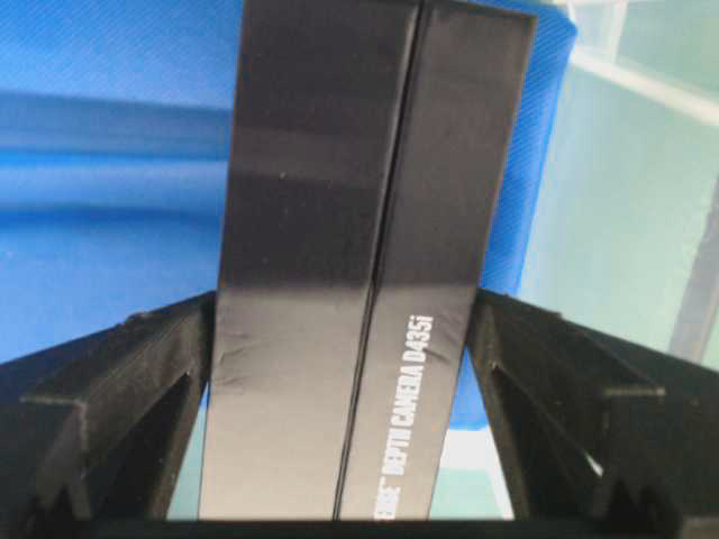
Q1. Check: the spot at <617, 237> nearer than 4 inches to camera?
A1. No.

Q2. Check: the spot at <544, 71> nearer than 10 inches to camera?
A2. Yes.

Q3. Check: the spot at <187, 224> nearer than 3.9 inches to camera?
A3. No.

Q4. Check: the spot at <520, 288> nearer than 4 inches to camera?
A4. No.

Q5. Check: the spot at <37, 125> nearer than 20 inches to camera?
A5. Yes.

